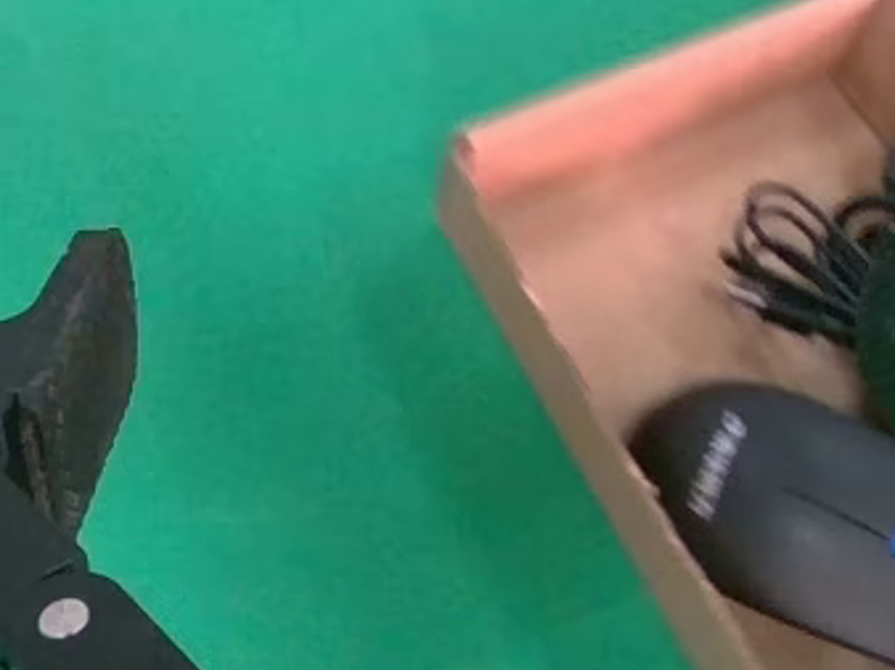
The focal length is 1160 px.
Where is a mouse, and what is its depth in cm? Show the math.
Position in the image: (787, 515)
Endpoints: (752, 608), (848, 416)
Apparent size = √((848 − 752)² + (608 − 416)²) = 215 px
Real size ≈ 6.1 cm
Depth = focal length × real size / apparent size = 1160 × 6.1 / 215 = 32.9 cm
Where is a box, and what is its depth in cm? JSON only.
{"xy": [626, 101], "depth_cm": 36.1}
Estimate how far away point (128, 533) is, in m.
0.313
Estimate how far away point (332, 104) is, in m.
0.394
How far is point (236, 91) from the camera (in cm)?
39.3
